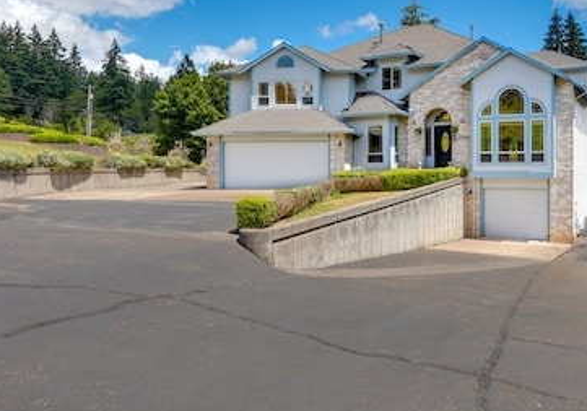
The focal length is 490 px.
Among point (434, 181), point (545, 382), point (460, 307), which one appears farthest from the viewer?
point (434, 181)

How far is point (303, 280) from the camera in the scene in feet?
27.6

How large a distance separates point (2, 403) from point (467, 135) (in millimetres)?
17592

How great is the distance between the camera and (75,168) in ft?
68.8

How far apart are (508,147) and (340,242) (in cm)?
1004

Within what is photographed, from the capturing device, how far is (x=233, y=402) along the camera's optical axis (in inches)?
165

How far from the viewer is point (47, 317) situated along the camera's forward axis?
239 inches

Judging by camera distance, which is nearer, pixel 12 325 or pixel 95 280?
pixel 12 325

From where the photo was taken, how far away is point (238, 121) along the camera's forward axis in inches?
974

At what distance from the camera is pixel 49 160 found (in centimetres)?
1947

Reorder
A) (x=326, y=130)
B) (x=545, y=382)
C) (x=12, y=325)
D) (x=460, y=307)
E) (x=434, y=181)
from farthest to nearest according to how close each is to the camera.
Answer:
(x=326, y=130) > (x=434, y=181) > (x=460, y=307) > (x=12, y=325) > (x=545, y=382)

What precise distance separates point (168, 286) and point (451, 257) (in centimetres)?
843

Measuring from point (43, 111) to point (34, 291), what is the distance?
84.6m

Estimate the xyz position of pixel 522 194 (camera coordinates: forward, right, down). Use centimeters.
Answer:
(1753, 877, -40)

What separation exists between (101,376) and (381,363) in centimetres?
249

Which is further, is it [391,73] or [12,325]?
[391,73]

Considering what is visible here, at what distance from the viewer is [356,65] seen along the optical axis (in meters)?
25.2

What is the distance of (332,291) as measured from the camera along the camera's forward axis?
7807 mm

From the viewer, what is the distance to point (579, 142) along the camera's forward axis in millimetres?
18164

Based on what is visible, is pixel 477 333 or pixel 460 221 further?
pixel 460 221

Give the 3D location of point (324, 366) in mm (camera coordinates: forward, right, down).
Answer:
(4899, 333, 1522)

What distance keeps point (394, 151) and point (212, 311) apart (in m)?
17.1

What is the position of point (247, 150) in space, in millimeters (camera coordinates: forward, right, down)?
(24131, -2055, -2739)
